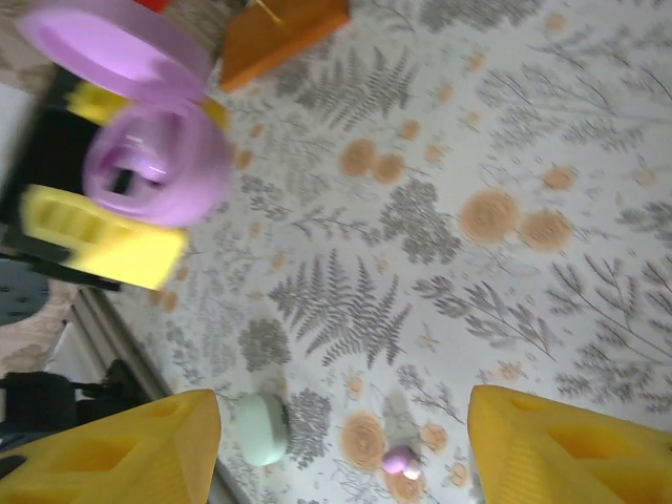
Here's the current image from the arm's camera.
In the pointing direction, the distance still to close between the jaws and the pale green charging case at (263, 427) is 7.0 in.
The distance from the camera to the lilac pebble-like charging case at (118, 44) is 4.5 in.
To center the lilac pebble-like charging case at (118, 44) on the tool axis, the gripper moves 2.5 in to the left and 3.0 in up.
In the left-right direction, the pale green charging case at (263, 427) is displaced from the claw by 2.5 in to the left.
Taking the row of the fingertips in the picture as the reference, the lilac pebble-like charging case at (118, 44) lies above it.
